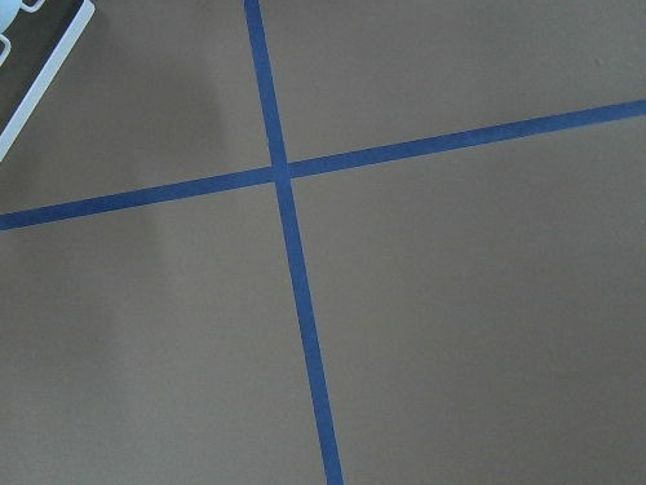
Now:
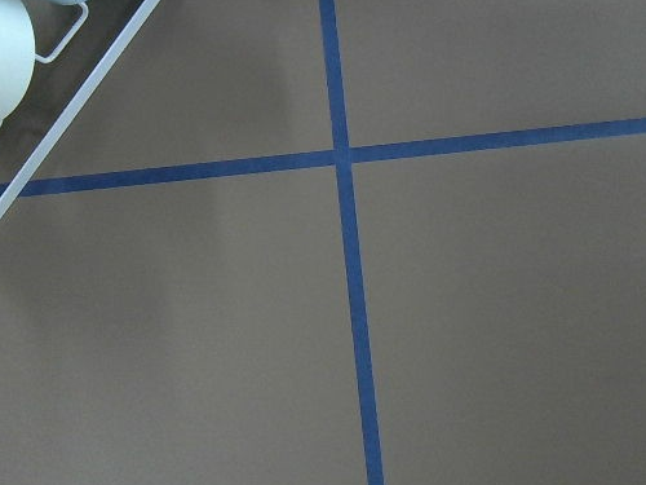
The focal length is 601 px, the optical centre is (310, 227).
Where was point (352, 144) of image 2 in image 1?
[289, 159]
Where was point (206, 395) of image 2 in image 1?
[159, 425]
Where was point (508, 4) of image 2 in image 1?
[437, 5]
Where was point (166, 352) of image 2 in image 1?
[116, 385]
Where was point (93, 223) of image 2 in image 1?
[33, 259]
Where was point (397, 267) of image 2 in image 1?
[344, 280]
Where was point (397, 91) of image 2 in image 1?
[331, 102]
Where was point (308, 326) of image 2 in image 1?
[258, 347]
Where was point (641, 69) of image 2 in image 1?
[576, 61]
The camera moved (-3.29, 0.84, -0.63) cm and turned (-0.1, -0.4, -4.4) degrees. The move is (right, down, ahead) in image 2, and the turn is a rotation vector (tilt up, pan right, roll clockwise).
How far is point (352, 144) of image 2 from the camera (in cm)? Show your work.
In image 1: (289, 159)
Lens distortion: small
Without the rotation = (289, 159) rotated by (0.1, 0.4, 4.4) degrees = (299, 157)
Disparity in x = 299 - 352 = -53 px
Pixels from centre = 299 - 310 = -11 px
Depth = (focal length * move right - pixels from centre * move ahead) / disparity = (601 * (-3.29) - (-11) * (-0.63)) / (-53) = (-1977.29 - 6.93) / (-53) = -1984.22 / (-53) = 37.4 cm
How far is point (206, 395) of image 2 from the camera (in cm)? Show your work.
In image 1: (159, 425)
Lens distortion: small
Without the rotation = (159, 425) rotated by (0.1, 0.4, 4.4) degrees = (149, 412)
Disparity in x = 149 - 206 = -57 px
Pixels from centre = 149 - 310 = -161 px
Depth = (focal length * move right - pixels from centre * move ahead) / disparity = (601 * (-3.29) - (-161) * (-0.63)) / (-57) = (-1977.29 - 101.43) / (-57) = -2078.72 / (-57) = 36.5 cm
